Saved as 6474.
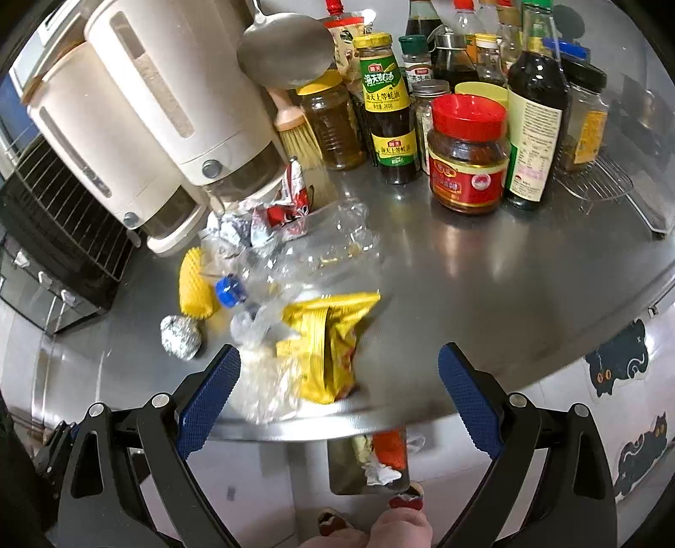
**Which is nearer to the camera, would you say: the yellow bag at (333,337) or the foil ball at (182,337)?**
yellow bag

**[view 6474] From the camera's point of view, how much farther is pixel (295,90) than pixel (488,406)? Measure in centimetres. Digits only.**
22.1

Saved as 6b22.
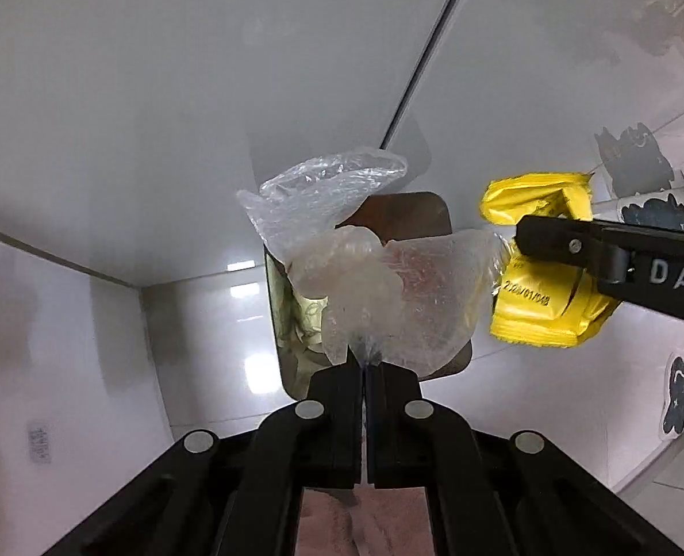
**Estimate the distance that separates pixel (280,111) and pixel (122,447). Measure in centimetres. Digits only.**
48.6

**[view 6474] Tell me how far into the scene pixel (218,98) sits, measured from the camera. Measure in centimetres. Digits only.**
22.5

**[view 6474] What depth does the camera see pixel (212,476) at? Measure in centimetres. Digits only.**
44.7

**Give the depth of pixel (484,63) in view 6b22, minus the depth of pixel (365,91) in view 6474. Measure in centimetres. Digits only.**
-4.3

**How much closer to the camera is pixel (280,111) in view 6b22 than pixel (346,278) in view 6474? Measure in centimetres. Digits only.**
5.5

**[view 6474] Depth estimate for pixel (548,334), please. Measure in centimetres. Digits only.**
16.2

